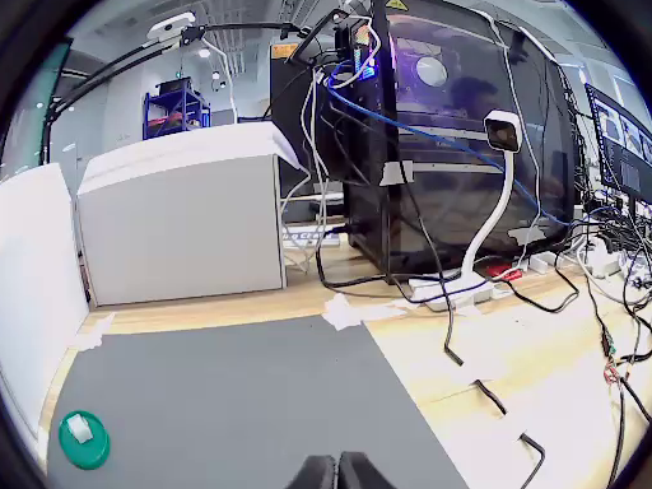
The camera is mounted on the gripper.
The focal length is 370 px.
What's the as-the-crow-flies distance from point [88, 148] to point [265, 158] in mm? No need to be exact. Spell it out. four thousand four hundred sixty-one millimetres
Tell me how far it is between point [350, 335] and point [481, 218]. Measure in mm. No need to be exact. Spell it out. three hundred millimetres
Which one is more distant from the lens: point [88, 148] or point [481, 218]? point [88, 148]
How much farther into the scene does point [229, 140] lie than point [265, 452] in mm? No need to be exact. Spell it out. two hundred forty-nine millimetres
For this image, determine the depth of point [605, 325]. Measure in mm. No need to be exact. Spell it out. three hundred three millimetres
